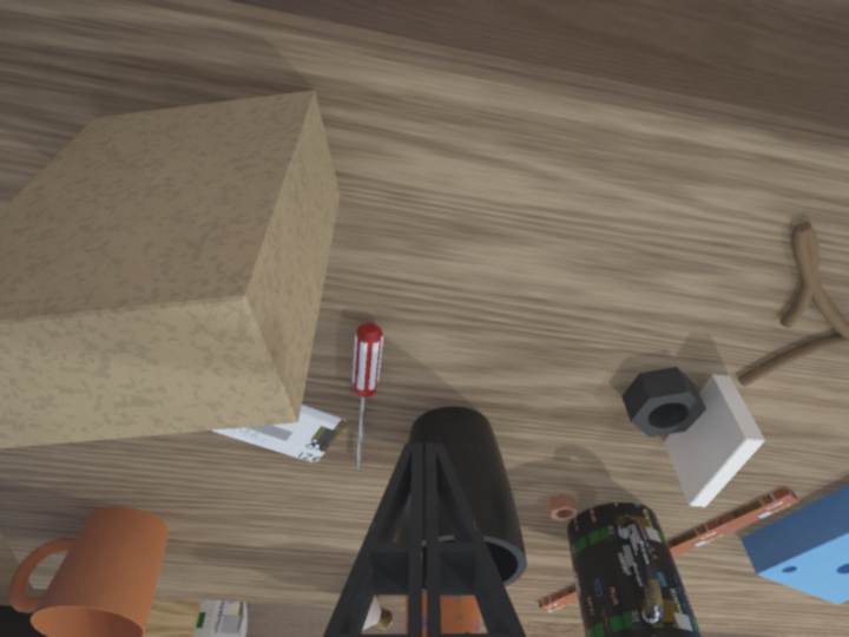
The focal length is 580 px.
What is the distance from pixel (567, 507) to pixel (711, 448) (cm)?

12.8

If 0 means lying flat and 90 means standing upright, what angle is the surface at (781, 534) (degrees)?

90

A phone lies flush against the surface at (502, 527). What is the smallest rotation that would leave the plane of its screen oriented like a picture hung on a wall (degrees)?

1

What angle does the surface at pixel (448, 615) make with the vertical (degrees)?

0

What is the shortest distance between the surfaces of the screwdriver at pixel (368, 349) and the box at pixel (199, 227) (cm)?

7.7

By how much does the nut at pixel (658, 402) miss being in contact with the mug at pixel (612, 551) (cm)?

8.0

